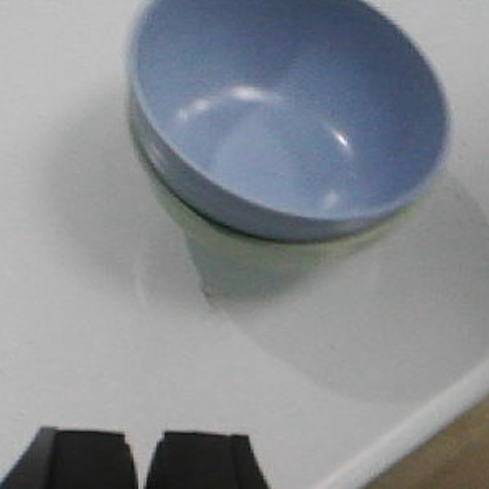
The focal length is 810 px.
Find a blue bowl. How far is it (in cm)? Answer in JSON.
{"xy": [287, 112], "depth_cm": 38.0}
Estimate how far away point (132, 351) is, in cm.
34.6
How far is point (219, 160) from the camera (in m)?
0.366
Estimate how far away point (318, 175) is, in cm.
36.8
